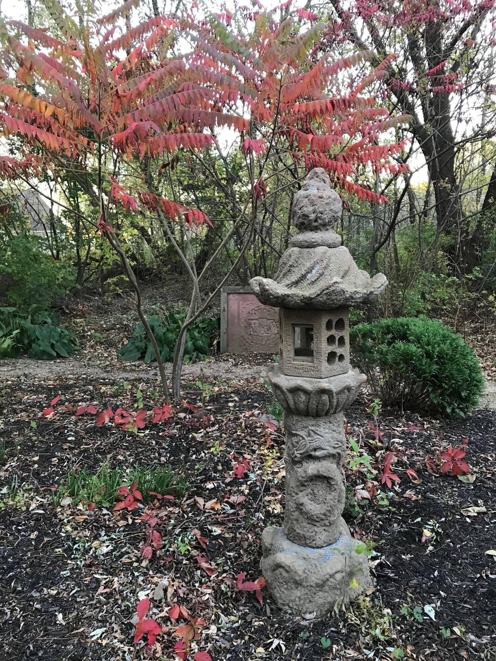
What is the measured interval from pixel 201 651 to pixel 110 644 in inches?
18.2

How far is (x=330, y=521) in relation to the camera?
7.84 feet

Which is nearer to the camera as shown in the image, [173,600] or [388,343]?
[173,600]

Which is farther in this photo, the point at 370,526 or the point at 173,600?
the point at 370,526

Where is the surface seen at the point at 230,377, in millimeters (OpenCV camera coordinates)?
(-258, 692, 6461)

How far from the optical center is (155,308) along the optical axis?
9586 mm

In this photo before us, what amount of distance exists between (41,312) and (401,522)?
746 cm

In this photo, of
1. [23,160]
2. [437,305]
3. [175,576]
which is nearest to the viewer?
[175,576]

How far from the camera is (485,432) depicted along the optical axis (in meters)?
4.42

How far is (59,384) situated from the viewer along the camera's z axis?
237 inches

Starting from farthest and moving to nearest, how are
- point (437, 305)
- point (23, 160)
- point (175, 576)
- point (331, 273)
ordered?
point (437, 305) → point (23, 160) → point (175, 576) → point (331, 273)

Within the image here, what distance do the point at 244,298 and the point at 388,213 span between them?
3.92 meters

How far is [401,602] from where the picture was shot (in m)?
2.38

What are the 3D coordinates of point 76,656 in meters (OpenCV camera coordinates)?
(-0.82, 1.57, 2.11)

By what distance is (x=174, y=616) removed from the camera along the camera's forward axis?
225 cm

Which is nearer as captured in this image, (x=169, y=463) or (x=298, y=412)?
(x=298, y=412)

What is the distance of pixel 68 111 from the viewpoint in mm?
3361

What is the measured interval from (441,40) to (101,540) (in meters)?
7.93

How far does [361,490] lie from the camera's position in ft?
10.5

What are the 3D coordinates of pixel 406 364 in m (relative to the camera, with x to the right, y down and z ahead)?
(1.64, 0.35, 4.53)

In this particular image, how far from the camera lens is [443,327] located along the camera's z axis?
490cm

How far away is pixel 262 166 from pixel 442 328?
8.54 ft

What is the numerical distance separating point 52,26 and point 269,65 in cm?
684
